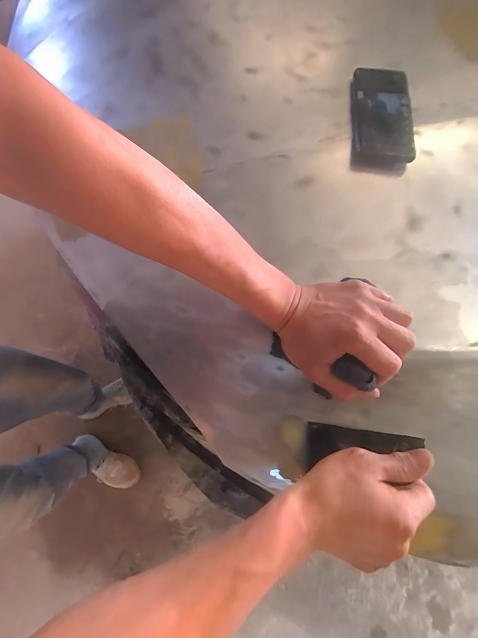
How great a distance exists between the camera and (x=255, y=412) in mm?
345

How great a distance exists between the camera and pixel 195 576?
22.5cm

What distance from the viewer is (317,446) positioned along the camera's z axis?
0.33 metres

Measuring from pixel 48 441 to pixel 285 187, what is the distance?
4.776 feet

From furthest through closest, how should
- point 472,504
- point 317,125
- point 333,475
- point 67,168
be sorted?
point 317,125
point 472,504
point 333,475
point 67,168

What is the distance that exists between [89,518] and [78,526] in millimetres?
40

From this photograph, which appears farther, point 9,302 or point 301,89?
point 9,302

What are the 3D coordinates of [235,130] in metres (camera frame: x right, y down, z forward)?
(-0.005, -0.267, 0.414)

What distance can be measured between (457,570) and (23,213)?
2.64m

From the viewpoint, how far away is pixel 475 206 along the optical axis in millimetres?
379

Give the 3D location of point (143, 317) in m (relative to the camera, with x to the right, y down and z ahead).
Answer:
(-0.125, -0.002, 0.384)

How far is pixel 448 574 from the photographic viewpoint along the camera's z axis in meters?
1.16

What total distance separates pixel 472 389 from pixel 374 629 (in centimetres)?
127.3

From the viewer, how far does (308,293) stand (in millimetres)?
311

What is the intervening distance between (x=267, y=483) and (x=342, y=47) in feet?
2.17

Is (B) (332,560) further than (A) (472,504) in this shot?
Yes

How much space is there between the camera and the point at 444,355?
32.3cm

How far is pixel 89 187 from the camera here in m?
0.19

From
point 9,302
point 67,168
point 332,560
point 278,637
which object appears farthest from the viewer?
point 9,302

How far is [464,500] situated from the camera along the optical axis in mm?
313

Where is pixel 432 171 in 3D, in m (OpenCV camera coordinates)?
(0.258, -0.197, 0.390)

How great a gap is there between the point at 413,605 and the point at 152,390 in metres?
1.30

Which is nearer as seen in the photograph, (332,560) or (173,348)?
(173,348)
